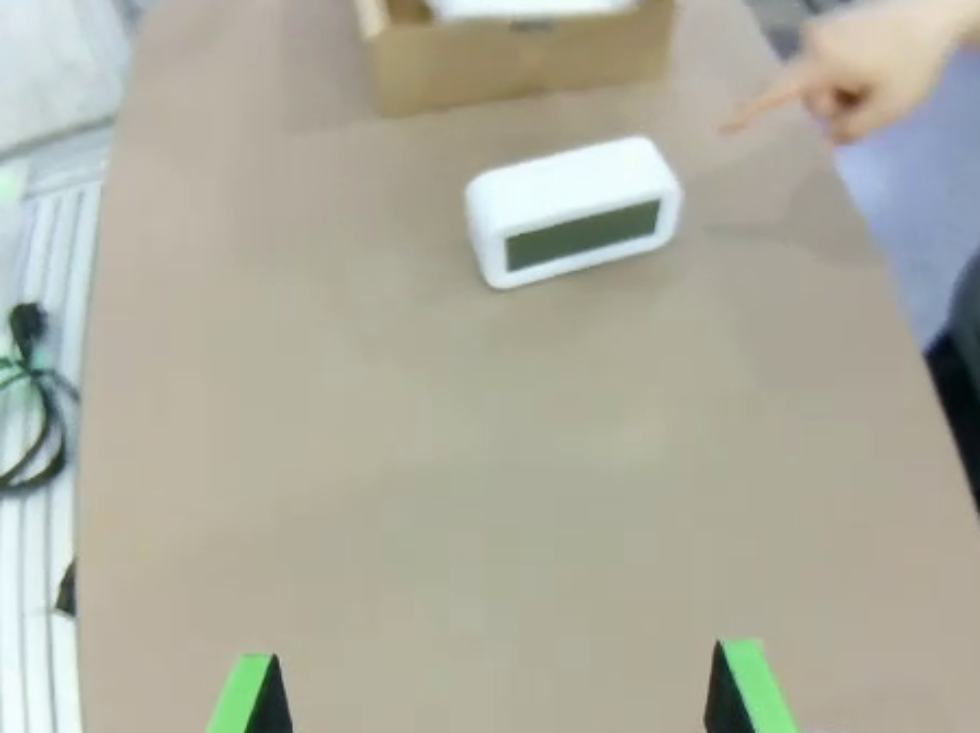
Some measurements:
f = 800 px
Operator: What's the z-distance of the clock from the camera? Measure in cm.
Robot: Approx. 48.1cm
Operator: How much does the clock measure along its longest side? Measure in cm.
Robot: Approx. 13.9cm
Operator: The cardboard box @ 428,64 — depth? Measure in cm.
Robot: Approx. 56.5cm
